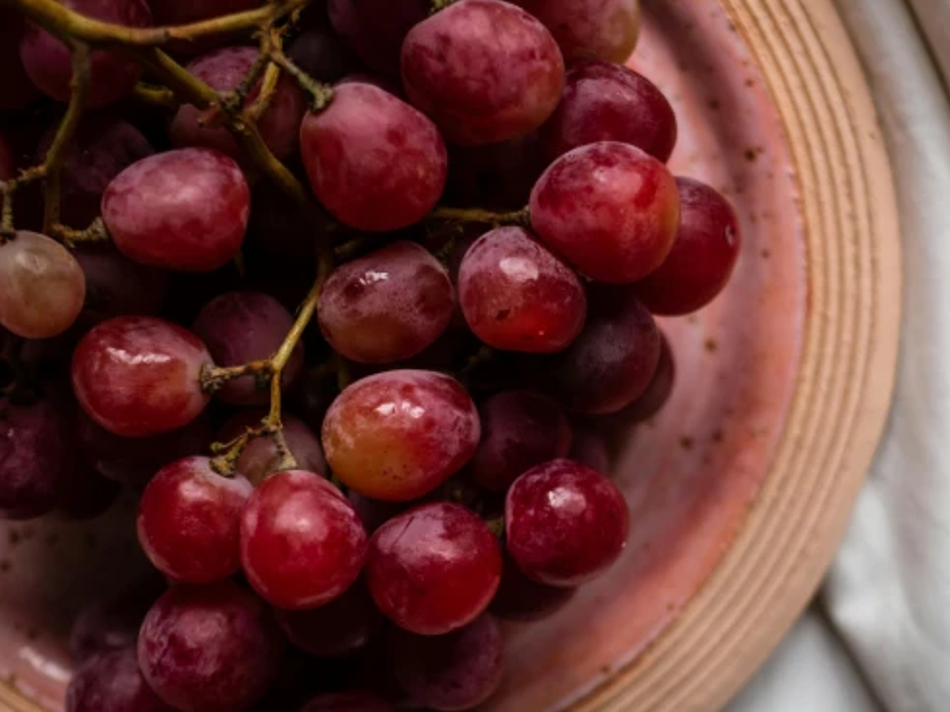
(1) Distance from the dark maroon grape at pixel (209, 649) to the single grape at pixel (482, 70)?
(A) 3.8 inches
(B) 2.6 inches
Solution: A
(2) Depth of the dark maroon grape at pixel (209, 649) from the viewer?
(A) 5.7 inches
(B) 10.2 inches
Solution: B
(3) How far should the jaws open to grab the single grape at pixel (482, 70)?
(A) 1.7 inches
(B) 0.2 inches
(C) 0.4 inches
(D) 0.9 inches
Solution: D
